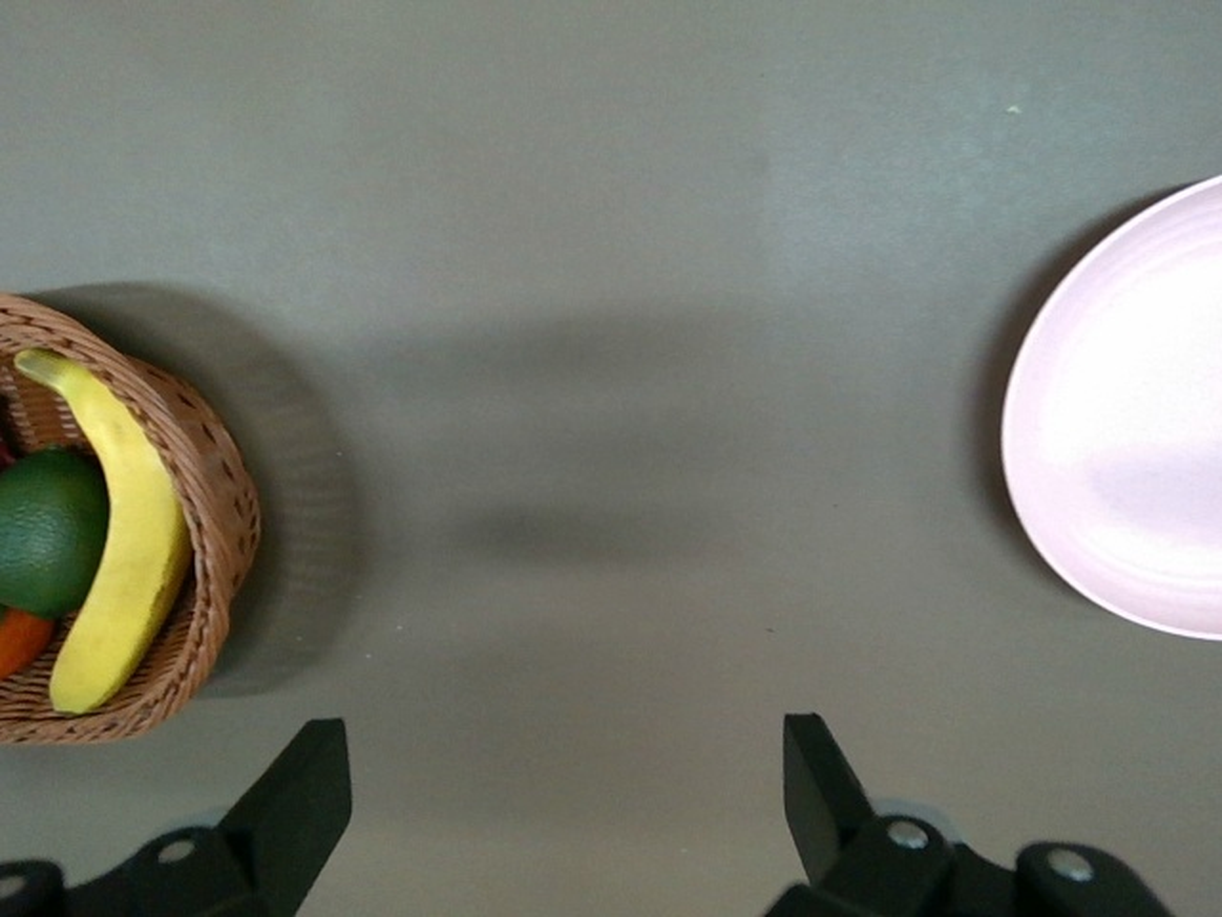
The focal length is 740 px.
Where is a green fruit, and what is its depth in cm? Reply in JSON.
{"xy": [52, 495], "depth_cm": 37.0}
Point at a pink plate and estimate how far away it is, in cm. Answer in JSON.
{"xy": [1114, 400], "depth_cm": 31.7}
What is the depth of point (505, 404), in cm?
37.9
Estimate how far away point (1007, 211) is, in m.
0.32
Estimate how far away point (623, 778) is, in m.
0.42
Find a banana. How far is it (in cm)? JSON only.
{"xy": [142, 568], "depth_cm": 37.5}
